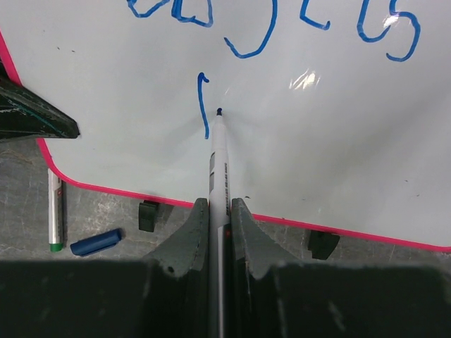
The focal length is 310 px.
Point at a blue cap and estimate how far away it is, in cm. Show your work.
Position in the image: (103, 241)
Opposite edges: (72, 251), (121, 235)
Apparent size = √((121 − 72)² + (251 − 235)²) = 52 px
Physical size ≈ 4.3 cm
Depth = focal length × physical size ÷ apparent size = 310 × 4.3 ÷ 52 = 25.6 cm
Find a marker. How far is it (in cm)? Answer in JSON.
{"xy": [56, 184], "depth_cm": 26.4}
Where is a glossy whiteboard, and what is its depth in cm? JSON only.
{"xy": [366, 89], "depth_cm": 16.1}
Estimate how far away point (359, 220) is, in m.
0.236
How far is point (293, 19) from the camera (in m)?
0.141
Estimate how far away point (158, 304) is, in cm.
3.2
